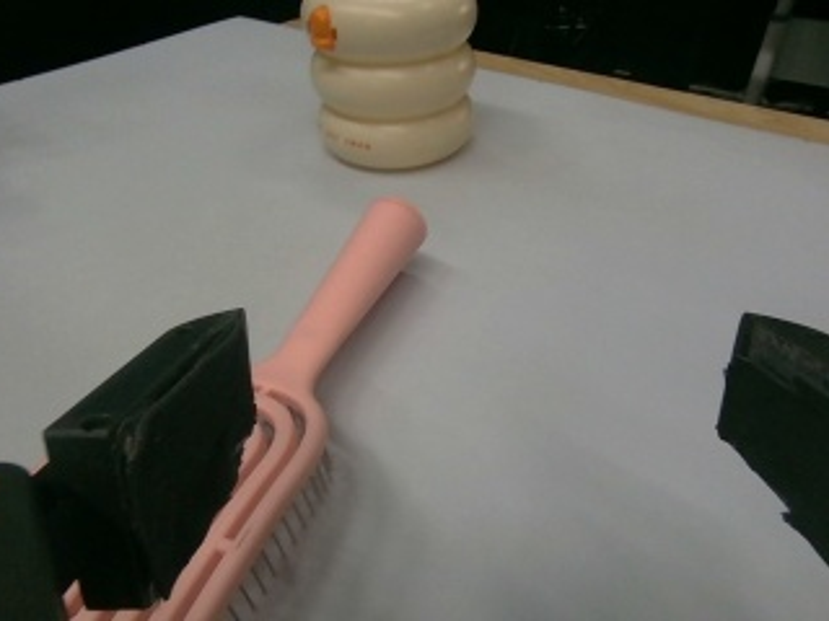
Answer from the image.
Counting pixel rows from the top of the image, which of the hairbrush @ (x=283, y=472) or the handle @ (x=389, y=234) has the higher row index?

the hairbrush

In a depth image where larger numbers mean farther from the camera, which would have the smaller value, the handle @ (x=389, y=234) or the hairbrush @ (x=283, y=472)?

the hairbrush

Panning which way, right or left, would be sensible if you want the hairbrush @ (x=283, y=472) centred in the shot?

left

